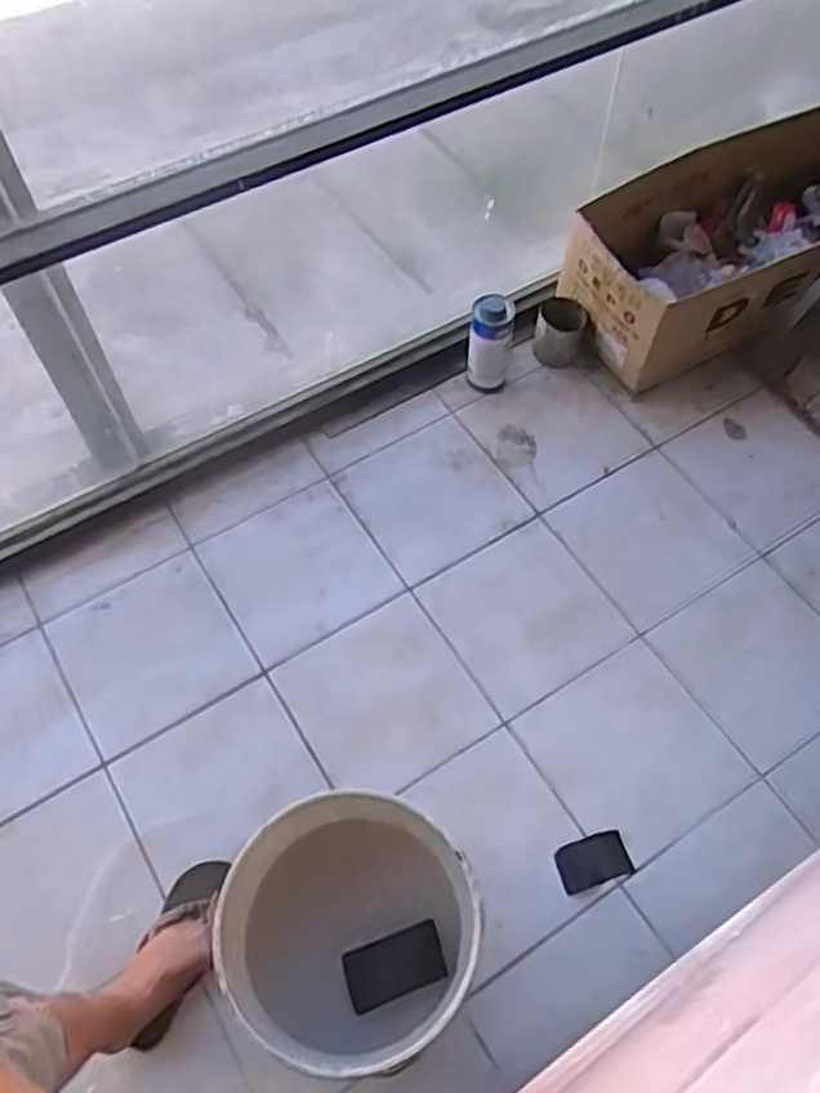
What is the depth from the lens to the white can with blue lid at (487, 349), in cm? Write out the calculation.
Opposite edges: (495, 293), (485, 393)
Real size parallel to the image plane: about 20.8 cm
Size in pixels = sqrt((495 - 485)^2 + (393 - 293)^2) = 100 px
Focal length: about 810 px
Depth = focal length * real size / size in pixels = 810 * 20.8 / 100 = 168.5 cm
